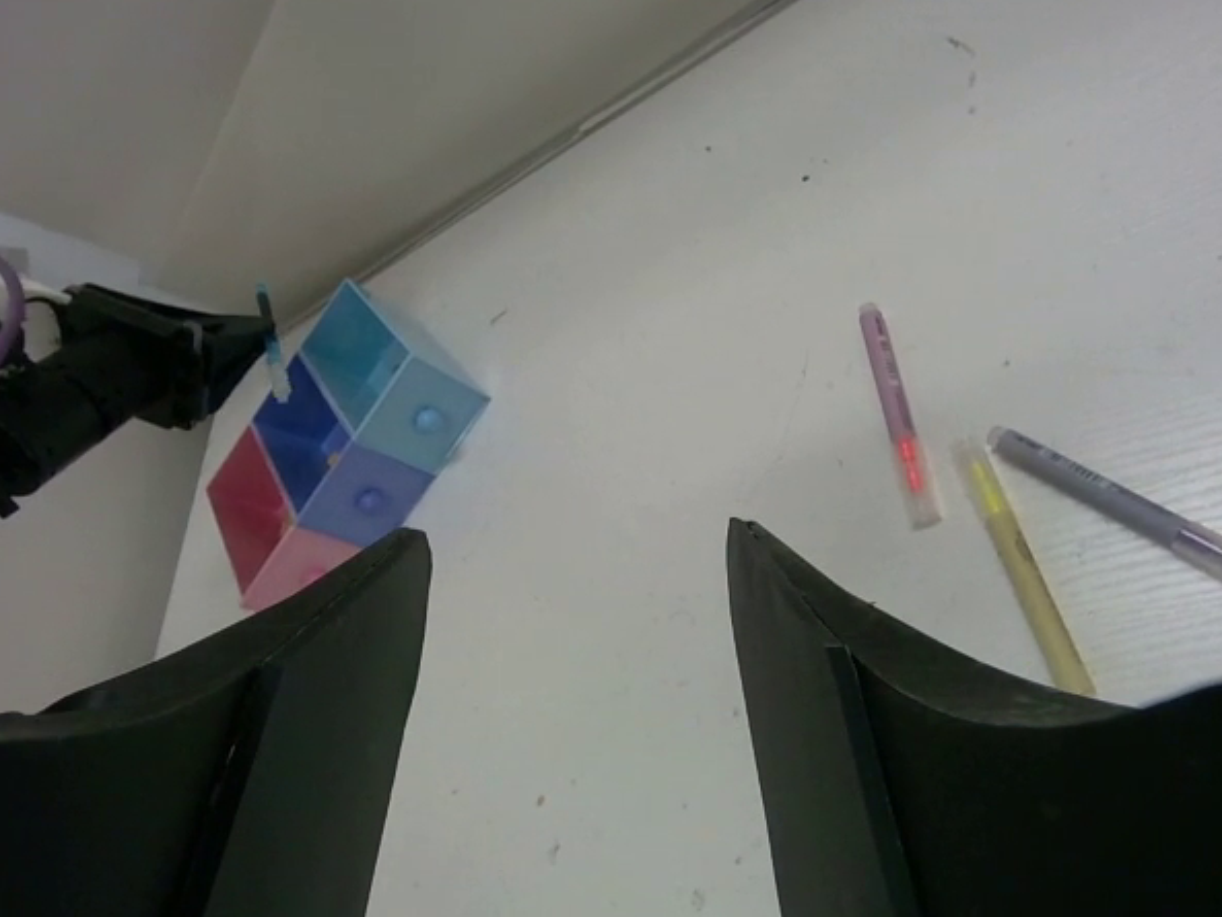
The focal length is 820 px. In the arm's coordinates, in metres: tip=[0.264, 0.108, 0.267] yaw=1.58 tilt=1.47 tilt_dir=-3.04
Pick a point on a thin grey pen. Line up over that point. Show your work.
Thin grey pen: at (1194, 542)
Spot straight below the gripper: (1000, 748)
Gap right in the picture ~ 0.084 m
Gap up in the picture ~ 0.058 m
Picture right, in the arm's axes = (cos(yaw), sin(yaw)) = (cos(1.58), sin(1.58)) = (-0.009, 1.000)
Picture up, in the arm's axes = (-sin(yaw), cos(yaw)) = (-1.000, -0.009)
Move = gap right * picture right + gap up * picture up = 0.084 * (-0.009, 1.000) + 0.058 * (-1.000, -0.009) = (-0.059, 0.083) m
New position = tip + move = (0.264, 0.108) + (-0.059, 0.083) = (0.205, 0.191) m
Length of the move = sqrt((-0.059)**2 + 0.083**2) = 0.102 m
Lined up already (within 0.02 m)? 0.102 >= 0.02, so no
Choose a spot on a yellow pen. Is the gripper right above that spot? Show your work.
Yellow pen: at (983, 487)
Spot straight below the gripper: (1000, 748)
Gap right in the picture ~ 0.021 m, after correcting for the viewing angle (in raw pixels, the point is left of the landing spot)
Gap up in the picture ~ 0.103 m
Picture right, in the arm's axes = (cos(yaw), sin(yaw)) = (cos(1.58), sin(1.58)) = (-0.009, 1.000)
Picture up, in the arm's axes = (-sin(yaw), cos(yaw)) = (-1.000, -0.009)
Move = gap right * picture right + gap up * picture up = 0.021 * (-0.009, 1.000) + 0.103 * (-1.000, -0.009) = (-0.103, 0.020) m
New position = tip + move = (0.264, 0.108) + (-0.103, 0.020) = (0.161, 0.128) m
Length of the move = sqrt((-0.103)**2 + 0.020**2) = 0.105 m
Lined up (within 0.02 m)? 0.105 >= 0.02, so no
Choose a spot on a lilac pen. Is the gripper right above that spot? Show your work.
Lilac pen: at (911, 460)
Spot straight below the gripper: (1000, 748)
Gap right in the picture ~ -0.005 m
Gap up in the picture ~ 0.124 m
Picture right, in the arm's axes = (cos(yaw), sin(yaw)) = (cos(1.58), sin(1.58)) = (-0.009, 1.000)
Picture up, in the arm's axes = (-sin(yaw), cos(yaw)) = (-1.000, -0.009)
Move = gap right * picture right + gap up * picture up = -0.005 * (-0.009, 1.000) + 0.124 * (-1.000, -0.009) = (-0.124, -0.006) m
New position = tip + move = (0.264, 0.108) + (-0.124, -0.006) = (0.140, 0.102) m
Length of the move = sqrt((-0.124)**2 + (-0.006)**2) = 0.124 m
Lined up (within 0.02 m)? 0.124 >= 0.02, so no
